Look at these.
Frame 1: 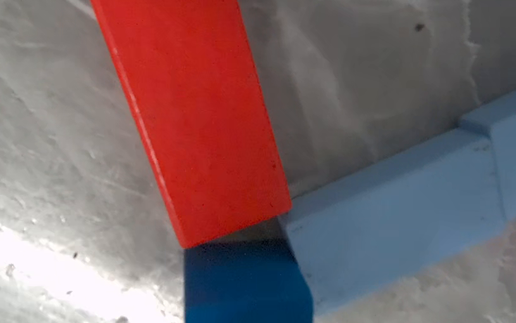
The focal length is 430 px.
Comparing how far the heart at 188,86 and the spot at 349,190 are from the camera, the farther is the spot at 349,190.
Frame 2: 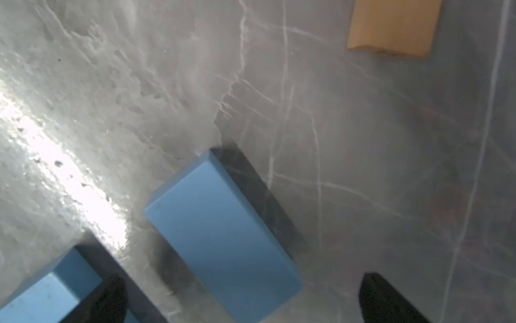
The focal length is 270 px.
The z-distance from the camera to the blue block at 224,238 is 9.8 centimeters.
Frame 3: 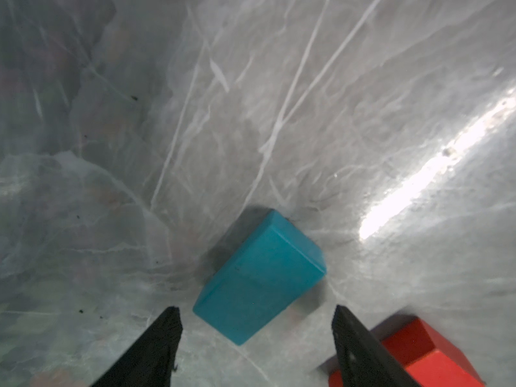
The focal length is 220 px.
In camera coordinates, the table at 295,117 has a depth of 8.2 centimeters.
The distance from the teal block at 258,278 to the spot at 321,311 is 4.3 centimeters.
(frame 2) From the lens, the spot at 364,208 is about 12.8 centimeters away.
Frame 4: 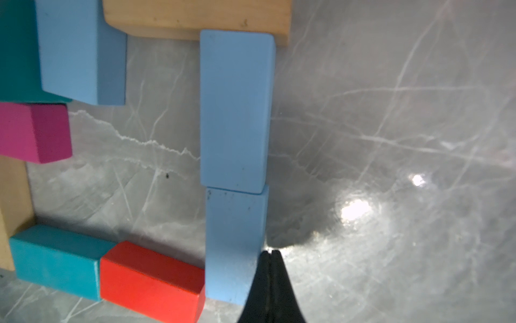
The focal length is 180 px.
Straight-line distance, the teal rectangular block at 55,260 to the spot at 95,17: 12.6 centimeters.
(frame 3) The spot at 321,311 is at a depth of 10.9 centimeters.
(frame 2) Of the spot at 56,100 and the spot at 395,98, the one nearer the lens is the spot at 56,100.
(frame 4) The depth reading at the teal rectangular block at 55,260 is 10.6 centimeters.
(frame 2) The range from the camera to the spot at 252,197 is 11.6 centimeters.
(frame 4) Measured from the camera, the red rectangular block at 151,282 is 10.0 centimeters away.
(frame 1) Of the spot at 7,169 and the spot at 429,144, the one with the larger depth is the spot at 429,144.
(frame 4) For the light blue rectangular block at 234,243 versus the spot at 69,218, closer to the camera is the light blue rectangular block at 234,243.
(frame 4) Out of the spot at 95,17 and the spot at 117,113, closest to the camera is the spot at 95,17.
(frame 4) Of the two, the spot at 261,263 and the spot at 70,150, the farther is the spot at 70,150.
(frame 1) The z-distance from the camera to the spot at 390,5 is 11.7 centimeters.
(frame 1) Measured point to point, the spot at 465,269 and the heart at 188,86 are 10.9 centimeters apart.
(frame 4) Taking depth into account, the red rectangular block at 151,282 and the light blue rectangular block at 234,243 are 5.5 centimeters apart.
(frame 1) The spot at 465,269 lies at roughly 14.3 centimeters from the camera.
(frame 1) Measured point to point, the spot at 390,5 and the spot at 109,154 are 8.3 centimeters apart.
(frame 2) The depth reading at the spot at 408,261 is 13.9 centimeters.
